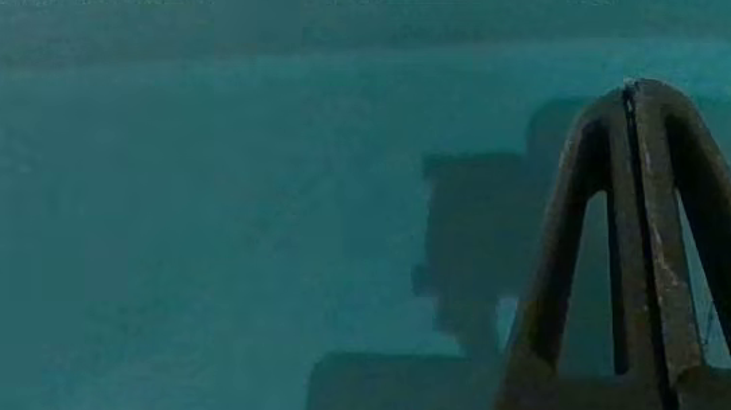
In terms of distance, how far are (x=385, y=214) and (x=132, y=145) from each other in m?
0.07

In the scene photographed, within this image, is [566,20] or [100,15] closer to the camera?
[566,20]

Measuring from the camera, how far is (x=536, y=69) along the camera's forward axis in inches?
7.01

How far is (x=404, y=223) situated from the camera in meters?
0.18

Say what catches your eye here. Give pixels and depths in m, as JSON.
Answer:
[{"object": "teal stool", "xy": [237, 61], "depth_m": 0.213}]

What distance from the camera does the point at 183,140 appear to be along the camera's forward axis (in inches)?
8.33

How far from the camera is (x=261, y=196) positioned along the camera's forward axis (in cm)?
19.8

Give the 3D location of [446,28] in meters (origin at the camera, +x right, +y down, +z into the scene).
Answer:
(0.018, -0.039, 0.192)

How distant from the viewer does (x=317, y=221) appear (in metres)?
0.19

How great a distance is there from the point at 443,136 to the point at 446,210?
17 millimetres

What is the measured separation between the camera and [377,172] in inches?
7.37

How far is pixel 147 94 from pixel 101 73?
0.64 inches

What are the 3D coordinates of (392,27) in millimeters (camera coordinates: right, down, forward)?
(6, -40, 197)

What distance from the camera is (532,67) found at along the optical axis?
178 mm

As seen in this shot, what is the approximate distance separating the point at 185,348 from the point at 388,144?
0.06 metres

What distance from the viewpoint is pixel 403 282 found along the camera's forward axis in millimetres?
177
